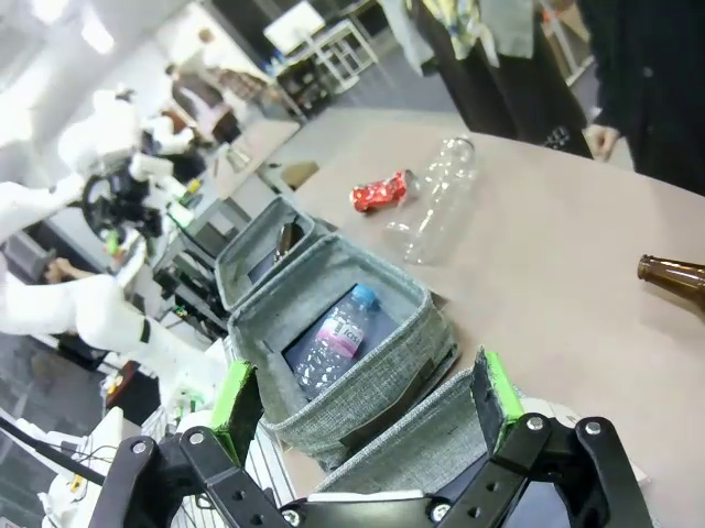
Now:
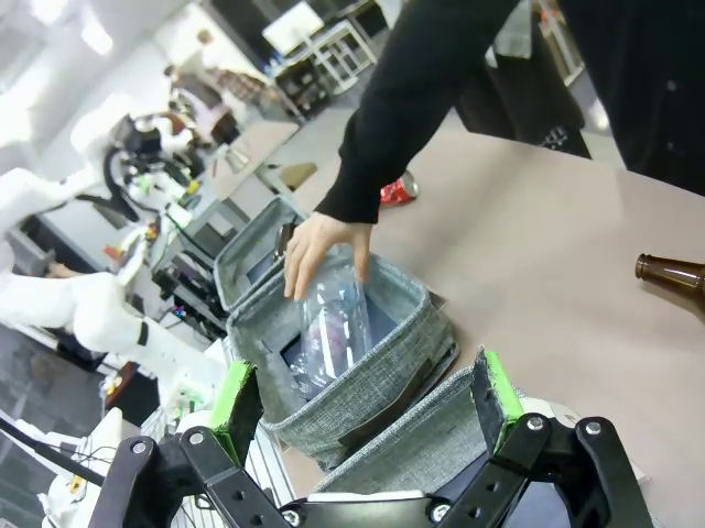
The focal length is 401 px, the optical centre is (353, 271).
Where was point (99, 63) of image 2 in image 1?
[100, 62]
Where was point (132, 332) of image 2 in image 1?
[133, 331]
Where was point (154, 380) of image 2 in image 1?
[155, 379]
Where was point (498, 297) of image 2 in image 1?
[499, 298]
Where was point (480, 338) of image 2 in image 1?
[481, 338]
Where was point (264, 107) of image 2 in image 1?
[265, 106]
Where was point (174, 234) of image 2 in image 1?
[175, 234]
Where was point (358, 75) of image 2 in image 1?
[359, 74]
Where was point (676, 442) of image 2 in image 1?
[677, 444]
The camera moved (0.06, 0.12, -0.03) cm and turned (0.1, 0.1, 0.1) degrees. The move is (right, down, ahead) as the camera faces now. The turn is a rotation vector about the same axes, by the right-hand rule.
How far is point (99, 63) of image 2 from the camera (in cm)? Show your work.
Match in image 1: (100, 62)
Lens distortion: too large to triangulate
Depth ≈ 338.8 cm
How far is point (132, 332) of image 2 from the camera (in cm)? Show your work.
Match in image 1: (133, 331)
Lens distortion: too large to triangulate
Depth ≈ 81.2 cm
